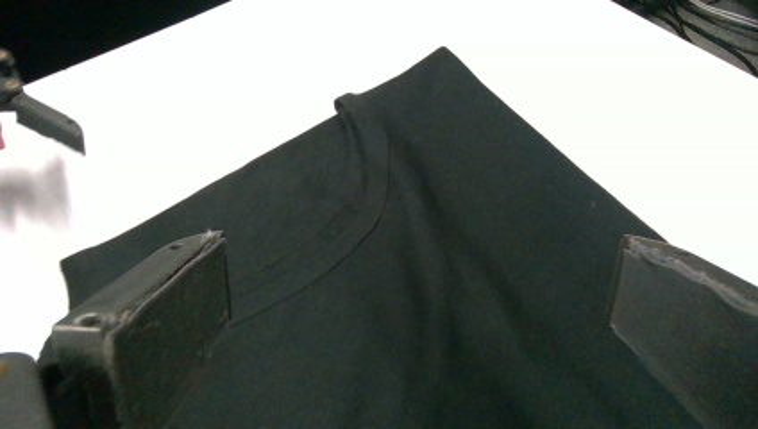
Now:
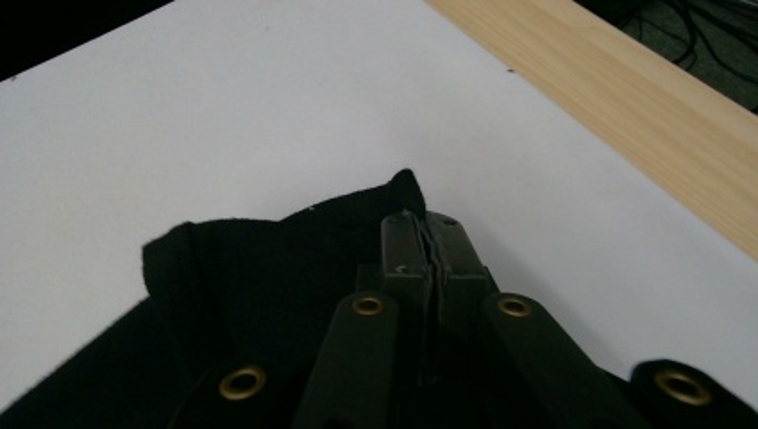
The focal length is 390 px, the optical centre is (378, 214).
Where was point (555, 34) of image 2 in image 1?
out of view
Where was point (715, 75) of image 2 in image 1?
hidden
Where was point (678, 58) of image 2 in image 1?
hidden
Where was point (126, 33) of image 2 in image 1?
out of view
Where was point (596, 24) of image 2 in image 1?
out of view
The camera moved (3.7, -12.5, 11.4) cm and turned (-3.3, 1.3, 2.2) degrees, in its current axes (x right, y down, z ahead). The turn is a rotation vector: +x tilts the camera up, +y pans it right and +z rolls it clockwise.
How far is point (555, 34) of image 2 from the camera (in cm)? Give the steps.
Match in image 1: out of view, so can't triangulate
Depth by eye: about 26.3 cm
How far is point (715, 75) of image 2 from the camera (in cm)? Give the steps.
Match in image 1: hidden, so can't triangulate
Depth by eye: about 104.8 cm
